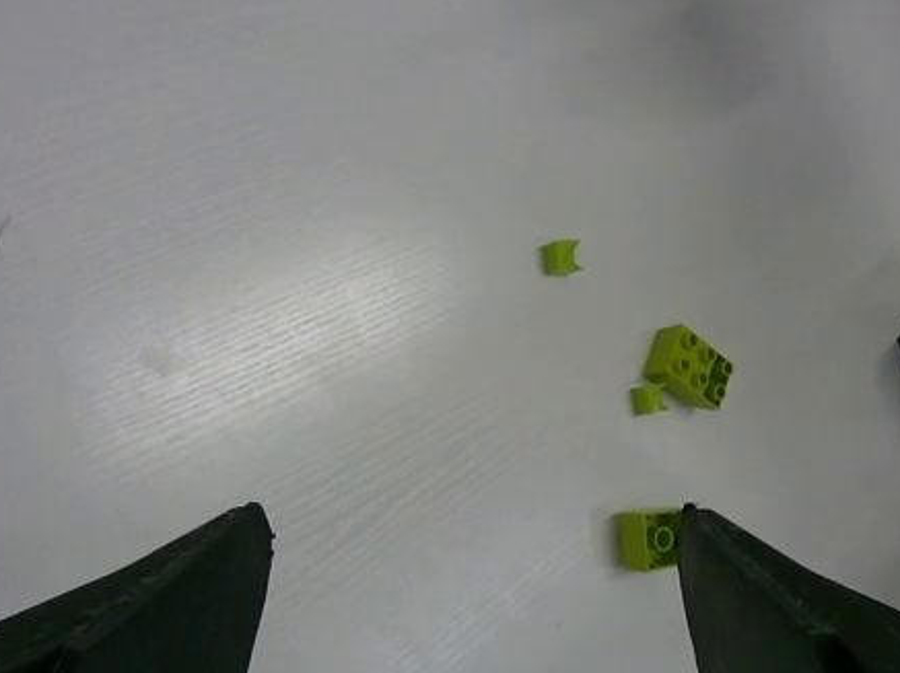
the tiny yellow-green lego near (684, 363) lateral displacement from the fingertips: right by 11 centimetres
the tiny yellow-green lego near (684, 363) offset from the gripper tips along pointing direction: 24 centimetres
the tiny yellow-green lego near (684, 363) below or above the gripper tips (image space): above
